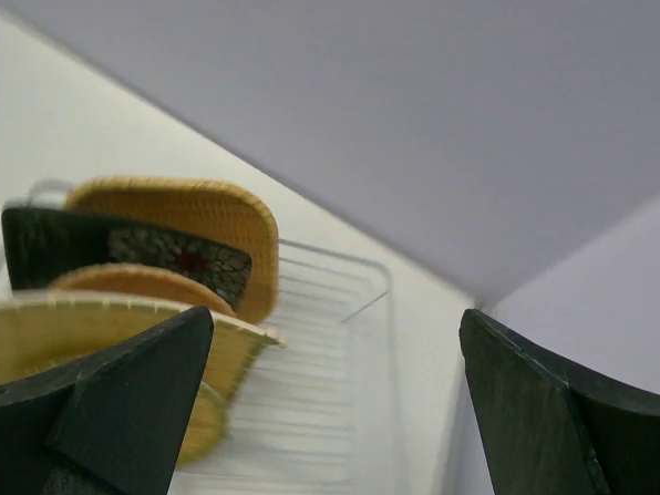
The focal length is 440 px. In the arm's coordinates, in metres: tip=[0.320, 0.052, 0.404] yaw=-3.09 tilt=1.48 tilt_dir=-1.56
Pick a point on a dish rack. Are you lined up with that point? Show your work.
Dish rack: pixel (331, 367)
Spot straight below the gripper: (191, 473)
Offset right in the image ≈ 0.149 m
Offset up in the image ≈ 0.137 m
Image right, in the arm's axes = (cos(yaw), sin(yaw)) = (cos(-3.09), sin(-3.09)) = (-0.999, -0.052)
Image up, in the arm's axes = (-sin(yaw), cos(yaw)) = (0.052, -0.999)
Move = offset right · image right + offset up · image up = 0.149 · (-0.999, -0.052) + 0.137 · (0.052, -0.999) = (-0.142, -0.145) m
New position = tip + move = (0.320, 0.052) + (-0.142, -0.145) = (0.178, -0.093) m
Length of the move = √((-0.142)² + (-0.145)²) = 0.203 m
Lined up (within 0.02 m)? 0.203 ≥ 0.02, so no
